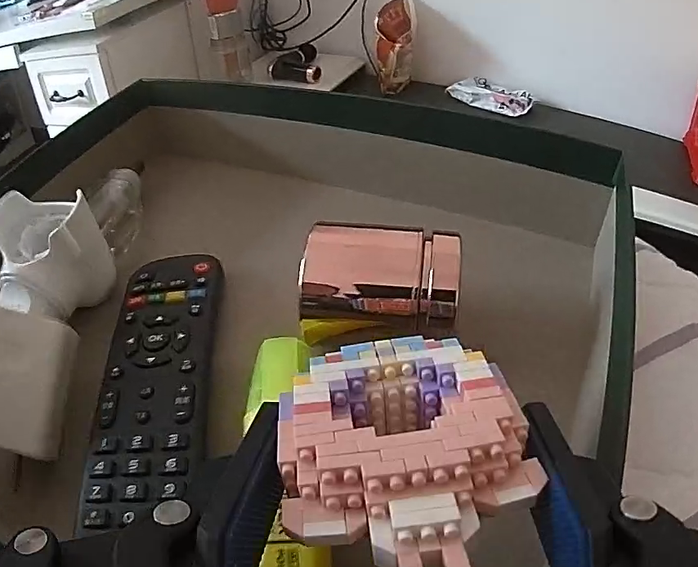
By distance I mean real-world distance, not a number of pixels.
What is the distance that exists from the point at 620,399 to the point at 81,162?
0.913 feet

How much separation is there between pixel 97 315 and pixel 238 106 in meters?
0.133

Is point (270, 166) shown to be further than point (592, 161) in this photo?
Yes

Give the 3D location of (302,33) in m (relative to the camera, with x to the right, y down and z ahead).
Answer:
(-0.132, -0.639, 1.177)

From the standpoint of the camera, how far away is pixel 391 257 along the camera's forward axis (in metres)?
0.163

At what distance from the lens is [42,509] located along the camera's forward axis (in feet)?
0.456

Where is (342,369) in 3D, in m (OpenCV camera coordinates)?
(-0.002, 0.019, 0.111)

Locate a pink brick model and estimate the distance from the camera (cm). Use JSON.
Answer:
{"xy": [402, 440], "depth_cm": 9.1}

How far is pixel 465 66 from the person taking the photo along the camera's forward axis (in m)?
1.090

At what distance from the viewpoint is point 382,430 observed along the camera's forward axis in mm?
106

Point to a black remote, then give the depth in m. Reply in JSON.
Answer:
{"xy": [157, 383], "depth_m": 0.165}

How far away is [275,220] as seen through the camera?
0.253 m

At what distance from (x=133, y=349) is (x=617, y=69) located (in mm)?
1122

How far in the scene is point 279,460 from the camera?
0.093 meters

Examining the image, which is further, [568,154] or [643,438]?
[568,154]

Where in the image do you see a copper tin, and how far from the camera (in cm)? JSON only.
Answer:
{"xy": [378, 273], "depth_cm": 16.2}

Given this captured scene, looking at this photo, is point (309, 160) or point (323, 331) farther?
point (309, 160)

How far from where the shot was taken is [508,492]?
0.084 metres

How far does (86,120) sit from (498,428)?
10.50 inches

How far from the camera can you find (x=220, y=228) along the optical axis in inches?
9.87

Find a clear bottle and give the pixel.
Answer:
[120, 203]
